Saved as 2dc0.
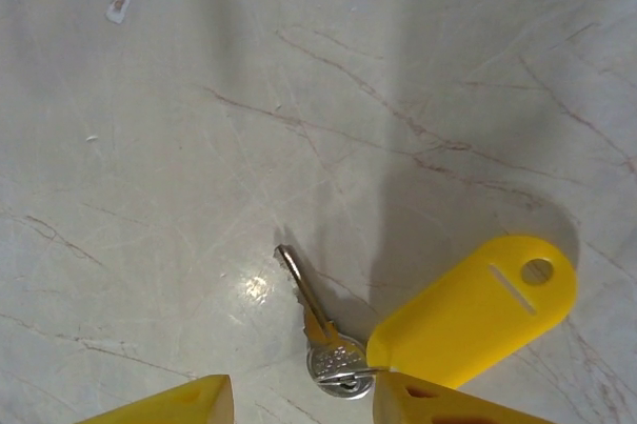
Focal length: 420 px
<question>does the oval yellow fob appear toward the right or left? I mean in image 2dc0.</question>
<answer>right</answer>
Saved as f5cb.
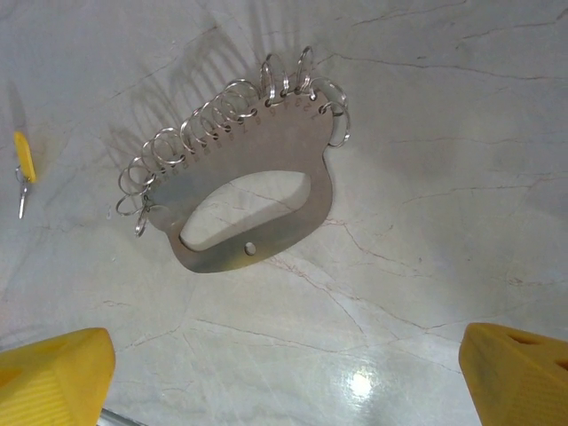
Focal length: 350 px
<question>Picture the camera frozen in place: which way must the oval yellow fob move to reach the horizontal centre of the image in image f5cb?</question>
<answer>right</answer>
